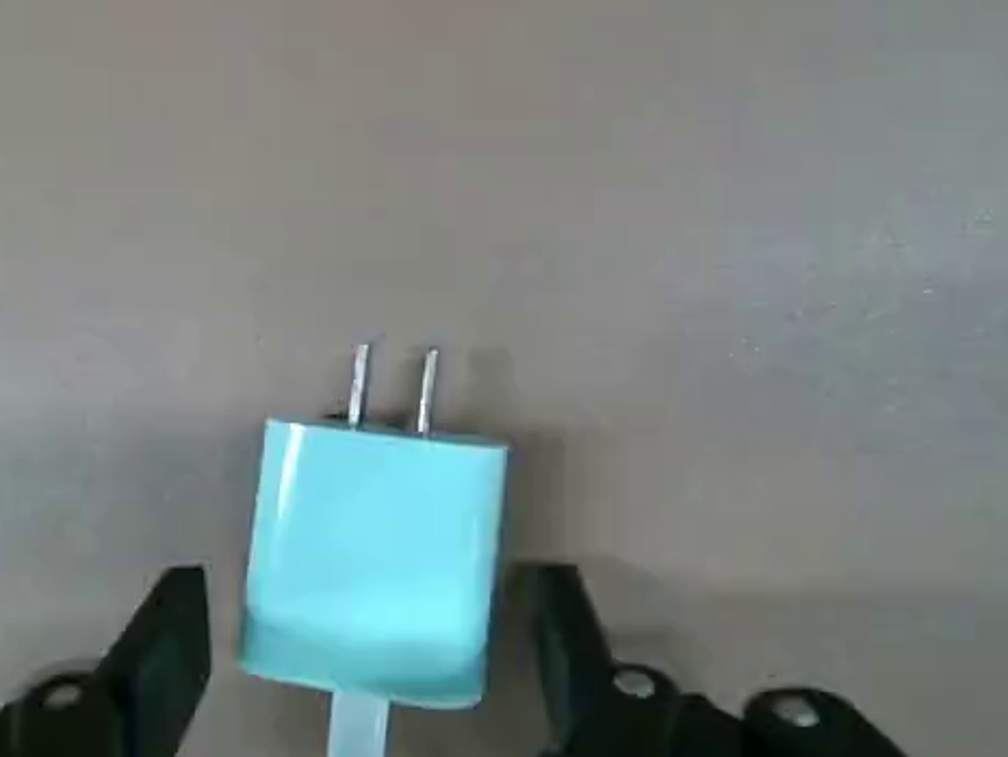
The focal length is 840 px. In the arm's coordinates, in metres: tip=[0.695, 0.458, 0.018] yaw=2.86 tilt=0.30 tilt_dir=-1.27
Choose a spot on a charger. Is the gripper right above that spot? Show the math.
Charger: pixel (373, 567)
Going straight down, the gripper lands at: (377, 590)
Offset right in the picture ≈ 0.004 m
Offset up in the picture ≈ 0.008 m
Picture right, in the arm's axes = (cos(yaw), sin(yaw)) = (cos(2.86), sin(2.86)) = (-0.961, 0.278)
Picture up, in the arm's axes = (-sin(yaw), cos(yaw)) = (-0.278, -0.961)
Move = offset right × picture right + offset up × picture up = 0.004 × (-0.961, 0.278) + 0.008 × (-0.278, -0.961) = (-0.006, -0.007) m
New position = tip + move = (0.695, 0.458) + (-0.006, -0.007) = (0.689, 0.451) m
Length of the move = √((-0.006)² + (-0.007)²) = 0.009 m
Lined up (within 0.02 m)? 0.009 < 0.02, so yes
